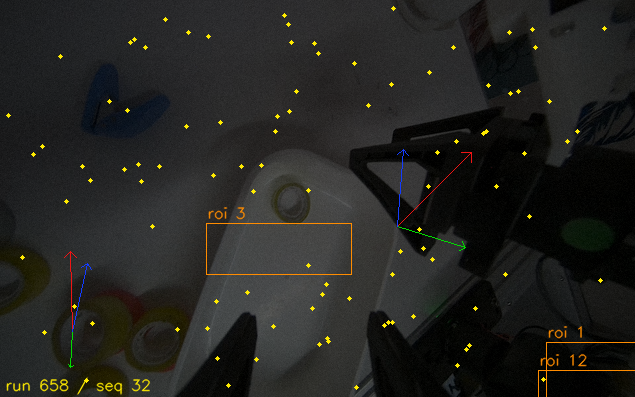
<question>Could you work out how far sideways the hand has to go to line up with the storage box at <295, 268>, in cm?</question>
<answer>2 centimetres to the left</answer>
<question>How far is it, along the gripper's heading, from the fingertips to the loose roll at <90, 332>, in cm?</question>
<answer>About 6 centimetres</answer>
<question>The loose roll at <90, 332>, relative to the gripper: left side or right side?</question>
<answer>Left</answer>
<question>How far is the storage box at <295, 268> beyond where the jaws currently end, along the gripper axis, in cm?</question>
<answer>About 14 centimetres</answer>
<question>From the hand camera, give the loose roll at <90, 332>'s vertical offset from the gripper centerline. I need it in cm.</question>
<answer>9 centimetres down</answer>
